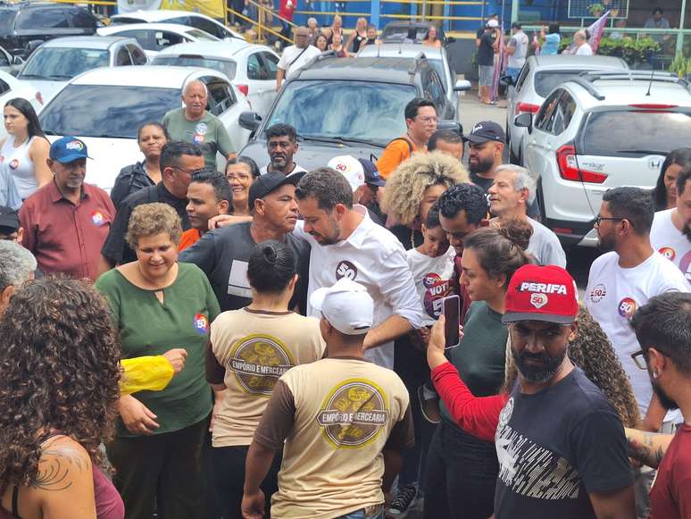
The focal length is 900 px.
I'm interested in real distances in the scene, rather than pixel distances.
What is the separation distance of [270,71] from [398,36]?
5.81 meters

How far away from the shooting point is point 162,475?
4.54m

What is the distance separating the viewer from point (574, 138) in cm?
919

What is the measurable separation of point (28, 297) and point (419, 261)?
8.39 feet

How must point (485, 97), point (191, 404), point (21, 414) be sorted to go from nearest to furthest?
1. point (21, 414)
2. point (191, 404)
3. point (485, 97)

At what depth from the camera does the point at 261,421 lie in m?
3.40

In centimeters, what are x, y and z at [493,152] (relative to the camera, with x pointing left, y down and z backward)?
(-108, -78, -661)

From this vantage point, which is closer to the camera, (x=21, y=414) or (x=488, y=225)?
(x=21, y=414)

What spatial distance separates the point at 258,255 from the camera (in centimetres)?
386

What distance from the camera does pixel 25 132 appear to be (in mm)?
7883

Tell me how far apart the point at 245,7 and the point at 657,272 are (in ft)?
88.0

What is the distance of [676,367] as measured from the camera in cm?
274

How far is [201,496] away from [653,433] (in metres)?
2.44

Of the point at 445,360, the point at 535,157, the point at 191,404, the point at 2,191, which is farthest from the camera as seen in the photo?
the point at 535,157

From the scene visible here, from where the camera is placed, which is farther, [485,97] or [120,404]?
[485,97]

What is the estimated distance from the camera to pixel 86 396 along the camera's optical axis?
8.71 feet

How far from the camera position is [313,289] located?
4750 millimetres

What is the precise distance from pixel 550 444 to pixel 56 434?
4.99 ft

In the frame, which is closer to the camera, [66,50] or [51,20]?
[66,50]

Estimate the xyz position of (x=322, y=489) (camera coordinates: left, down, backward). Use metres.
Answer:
(0.09, 0.86, -3.37)

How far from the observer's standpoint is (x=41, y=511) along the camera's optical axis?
2482 millimetres

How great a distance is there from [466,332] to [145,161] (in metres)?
4.23

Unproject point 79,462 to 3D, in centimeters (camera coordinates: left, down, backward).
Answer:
(74, 57, -252)
